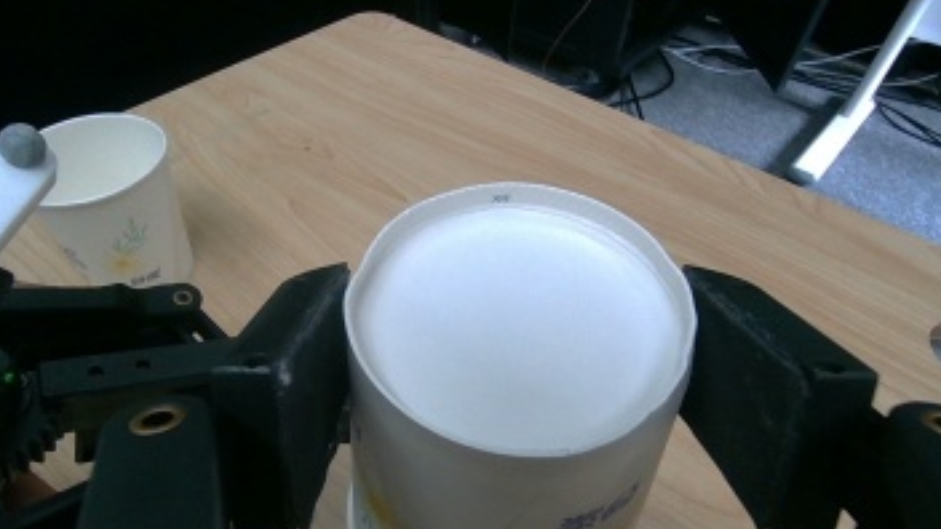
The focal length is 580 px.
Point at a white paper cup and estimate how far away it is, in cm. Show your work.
Position in the image: (519, 308)
Opposite edges: (355, 395), (683, 390)
Size in pixels = sqrt((683 - 355)^2 + (395 - 390)^2) = 328 px
Physical size ≈ 4.5 cm
Depth = focal length * physical size / size in pixels = 580 * 4.5 / 328 = 8.0 cm
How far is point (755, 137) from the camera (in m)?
1.526
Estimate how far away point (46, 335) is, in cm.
13.7
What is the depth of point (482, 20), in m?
1.441
